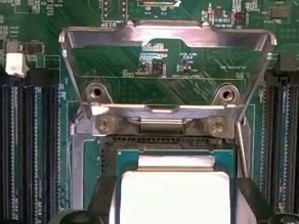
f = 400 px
Q1. So which is further, the spot at column 11, row 156 or the cpu cover located at column 167, row 31?
A1. the spot at column 11, row 156

Q2. need distance the cpu cover located at column 167, row 31 to the spot at column 88, row 87
A2. 7.0 centimeters

Q3. Looking at this photo, what's the depth of the spot at column 88, row 87?
A3. 17.1 centimeters

Q4. How far off is the spot at column 165, row 210 from whoever took this picture?
A4. 14.2 centimeters

Q5. Please report the distance between the lens and the spot at column 41, row 196.
A5. 17.7 centimeters

Q6. Pick the farther one: the spot at column 68, row 167 or the spot at column 146, row 161.
A6. the spot at column 68, row 167

Q7. Is distance camera to the spot at column 201, row 121 smaller than 30 centimeters? Answer yes or no.
A7. yes

Q8. Now find how far the spot at column 146, row 161 is from the spot at column 68, row 167.
A8. 4.2 centimeters

